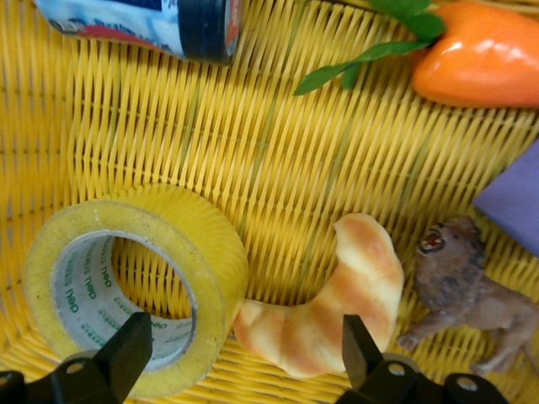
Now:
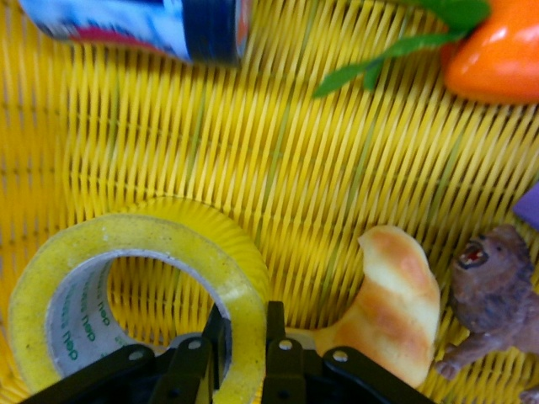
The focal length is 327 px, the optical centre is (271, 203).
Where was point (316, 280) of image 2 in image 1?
[295, 261]
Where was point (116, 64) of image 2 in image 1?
[119, 57]
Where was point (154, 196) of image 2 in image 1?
[150, 178]
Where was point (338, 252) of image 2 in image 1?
[317, 236]
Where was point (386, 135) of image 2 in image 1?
[362, 130]
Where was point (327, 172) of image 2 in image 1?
[307, 162]
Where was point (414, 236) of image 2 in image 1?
[385, 224]
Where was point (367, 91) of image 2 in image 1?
[346, 90]
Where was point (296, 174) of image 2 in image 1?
[279, 163]
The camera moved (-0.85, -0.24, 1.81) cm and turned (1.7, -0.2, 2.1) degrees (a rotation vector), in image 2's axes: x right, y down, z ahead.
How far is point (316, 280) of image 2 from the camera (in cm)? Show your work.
Same point in image 1: (295, 261)
Lens distortion: small
Corrected for the turn = (295, 261) rotated by (-1.7, 0.2, -2.1) degrees = (299, 270)
Shift in x = 299 - 316 = -17 px
Pixels from centre = 299 - 271 = 28 px
Depth = (focal length · move right - pixels from centre · move ahead) / shift = (327 · (-0.85) - 28 · 1.81) / (-17) = (-277.95 - 50.68) / (-17) = -328.63 / (-17) = 19.3 cm
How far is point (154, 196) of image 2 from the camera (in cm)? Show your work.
Same point in image 1: (150, 178)
Lens distortion: small
Corrected for the turn = (150, 178) rotated by (-1.7, 0.2, -2.1) degrees = (151, 192)
Shift in y = 192 - 196 = -4 px, too small to triangulate
Estimated depth ≈ 18.3 cm
